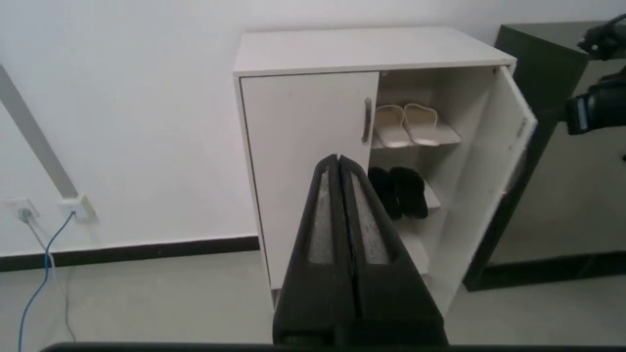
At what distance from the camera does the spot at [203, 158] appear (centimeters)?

104.8cm.

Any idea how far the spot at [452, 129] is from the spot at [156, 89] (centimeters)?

84.0cm.

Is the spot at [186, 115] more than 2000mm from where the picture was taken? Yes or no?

No.

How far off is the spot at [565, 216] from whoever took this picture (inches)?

38.9in.

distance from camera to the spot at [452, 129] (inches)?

34.8in.

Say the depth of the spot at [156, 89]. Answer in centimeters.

90.1cm.

